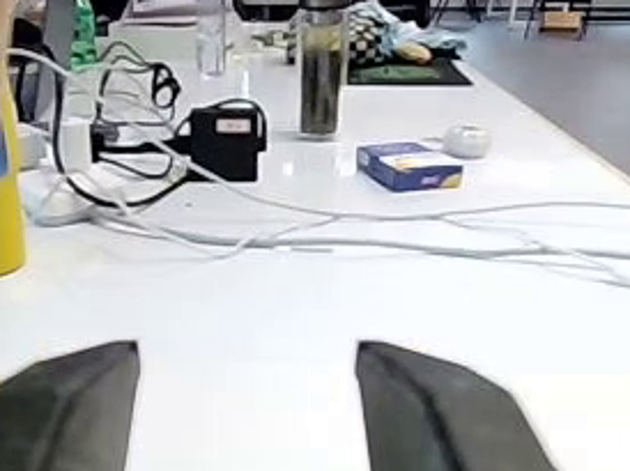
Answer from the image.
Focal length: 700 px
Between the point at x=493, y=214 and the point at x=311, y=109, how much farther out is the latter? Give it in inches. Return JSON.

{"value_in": 8.9}

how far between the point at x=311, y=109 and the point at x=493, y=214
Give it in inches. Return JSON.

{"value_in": 11.8}

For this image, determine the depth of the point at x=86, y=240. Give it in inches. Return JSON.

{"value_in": 20.6}

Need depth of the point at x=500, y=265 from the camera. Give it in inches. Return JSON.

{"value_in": 20.3}

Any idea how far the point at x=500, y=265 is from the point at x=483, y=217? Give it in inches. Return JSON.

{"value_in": 3.5}

